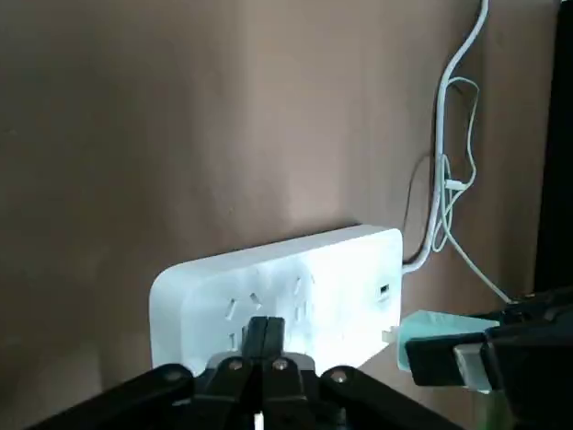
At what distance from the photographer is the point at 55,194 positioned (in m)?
0.122

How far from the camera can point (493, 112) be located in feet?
1.778

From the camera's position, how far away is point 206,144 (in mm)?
166

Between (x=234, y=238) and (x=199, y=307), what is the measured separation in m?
0.052

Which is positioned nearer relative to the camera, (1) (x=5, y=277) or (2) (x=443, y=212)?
(1) (x=5, y=277)

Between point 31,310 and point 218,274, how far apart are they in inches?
2.53

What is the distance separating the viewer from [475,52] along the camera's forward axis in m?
0.456

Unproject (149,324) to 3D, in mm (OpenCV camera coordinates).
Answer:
(-58, 46, 150)

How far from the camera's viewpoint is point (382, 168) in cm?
29.4

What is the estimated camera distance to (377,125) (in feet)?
0.931

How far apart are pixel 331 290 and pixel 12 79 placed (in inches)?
6.50

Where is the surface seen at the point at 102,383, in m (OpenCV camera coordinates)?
(-0.072, 0.066, 0.137)

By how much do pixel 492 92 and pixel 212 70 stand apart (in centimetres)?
51.7

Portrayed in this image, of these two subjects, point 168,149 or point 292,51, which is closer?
point 168,149

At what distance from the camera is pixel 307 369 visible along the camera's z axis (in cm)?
11.5

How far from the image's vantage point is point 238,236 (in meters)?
0.184

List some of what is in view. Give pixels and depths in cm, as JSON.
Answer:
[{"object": "charger", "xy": [436, 324], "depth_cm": 20.4}, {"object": "strip", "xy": [276, 288], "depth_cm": 16.8}]

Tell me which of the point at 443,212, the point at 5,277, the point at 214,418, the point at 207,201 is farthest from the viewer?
the point at 443,212
